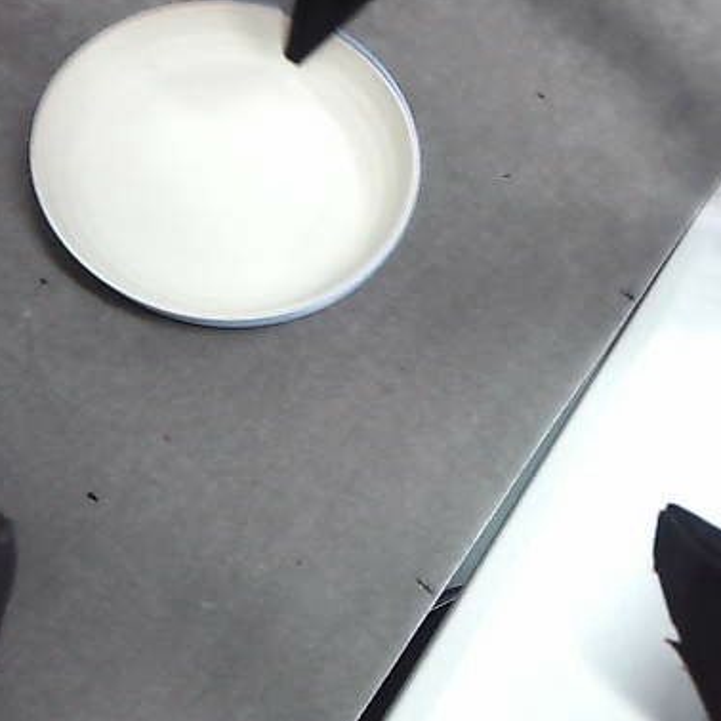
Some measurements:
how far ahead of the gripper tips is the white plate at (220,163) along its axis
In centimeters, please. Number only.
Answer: 40.1
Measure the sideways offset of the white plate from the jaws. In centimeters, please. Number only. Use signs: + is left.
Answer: 7.0
